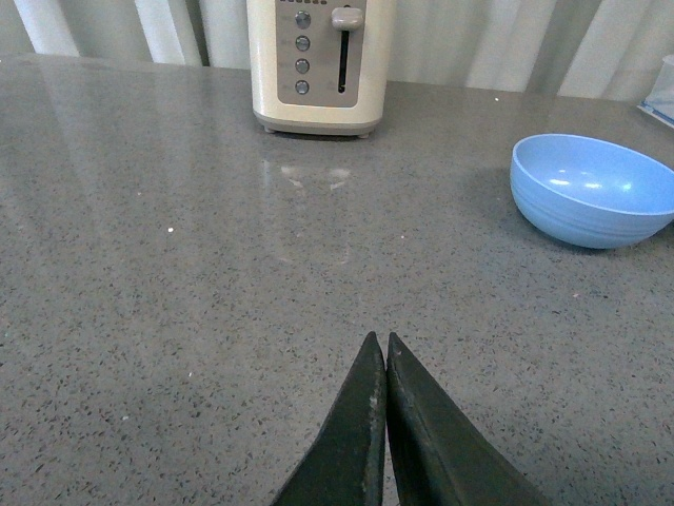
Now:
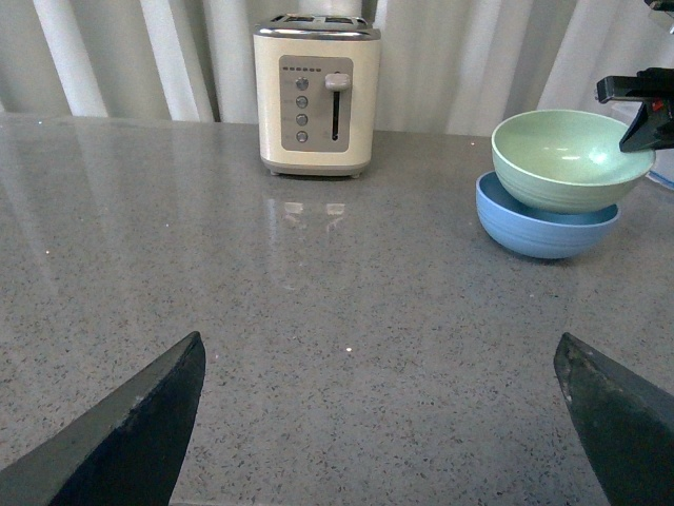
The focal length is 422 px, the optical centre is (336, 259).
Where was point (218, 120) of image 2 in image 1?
[207, 64]
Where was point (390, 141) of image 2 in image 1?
[403, 95]
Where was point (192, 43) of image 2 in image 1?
out of view
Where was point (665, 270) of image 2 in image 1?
out of view
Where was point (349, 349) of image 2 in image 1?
hidden
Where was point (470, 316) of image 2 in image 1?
[503, 323]
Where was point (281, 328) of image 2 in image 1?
[272, 335]
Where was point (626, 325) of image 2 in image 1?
out of view
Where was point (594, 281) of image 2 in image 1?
[649, 278]
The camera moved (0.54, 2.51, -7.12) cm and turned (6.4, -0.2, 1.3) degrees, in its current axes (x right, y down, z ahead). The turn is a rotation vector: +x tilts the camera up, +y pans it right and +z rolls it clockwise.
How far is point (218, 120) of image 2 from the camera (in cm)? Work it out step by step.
Same point in image 1: (207, 64)
Lens distortion: small
Without the rotation = (207, 64) rotated by (-6.4, 0.2, -1.3) degrees = (210, 122)
Disparity in x = 210 - 218 = -8 px, too small to triangulate
Estimated depth ≈ 84.2 cm
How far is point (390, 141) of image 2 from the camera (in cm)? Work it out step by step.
Same point in image 1: (403, 95)
Lens distortion: small
Without the rotation = (403, 95) rotated by (-6.4, 0.2, -1.3) degrees = (399, 146)
Disparity in x = 399 - 390 = 9 px, too small to triangulate
Estimated depth ≈ 76.5 cm
